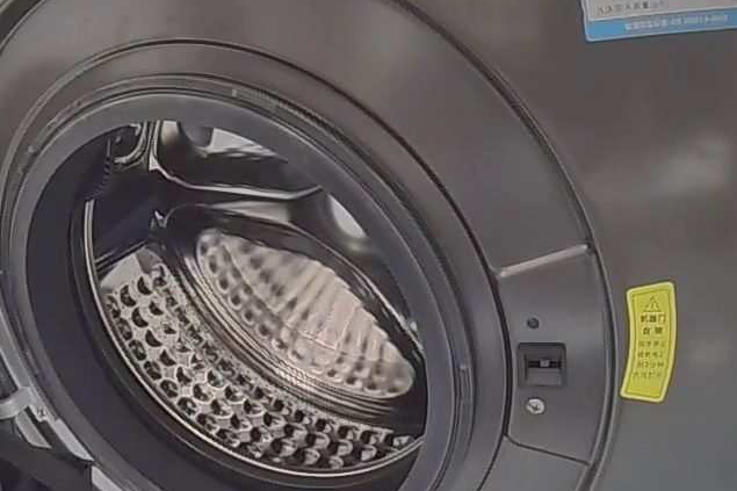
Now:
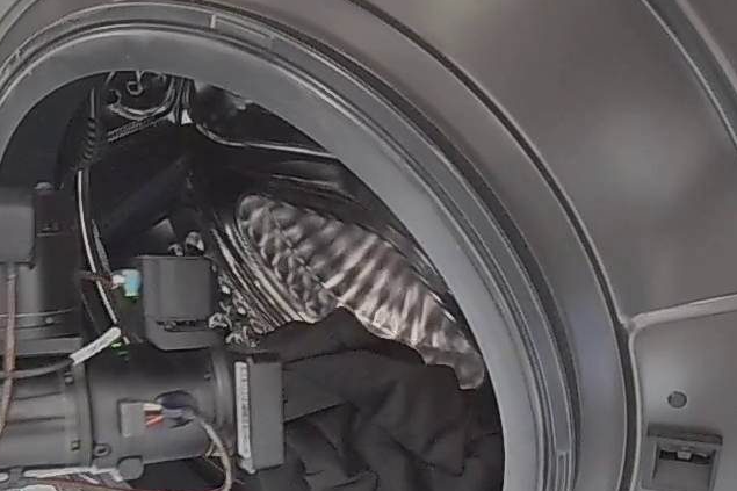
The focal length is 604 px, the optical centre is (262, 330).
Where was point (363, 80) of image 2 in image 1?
[326, 130]
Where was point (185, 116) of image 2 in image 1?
[152, 164]
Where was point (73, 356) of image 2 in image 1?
moved
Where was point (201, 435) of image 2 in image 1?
moved
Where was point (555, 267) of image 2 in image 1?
[447, 243]
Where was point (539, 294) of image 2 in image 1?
[438, 260]
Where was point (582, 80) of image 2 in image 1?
[455, 128]
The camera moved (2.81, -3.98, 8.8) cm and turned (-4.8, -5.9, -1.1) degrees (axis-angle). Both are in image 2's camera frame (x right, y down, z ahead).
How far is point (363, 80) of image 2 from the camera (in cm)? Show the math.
In image 1: (326, 130)
Lens distortion: too large to triangulate
Estimated depth ≈ 15.0 cm
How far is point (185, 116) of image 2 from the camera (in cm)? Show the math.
In image 1: (152, 164)
Lens distortion: too large to triangulate
Estimated depth ≈ 57.0 cm
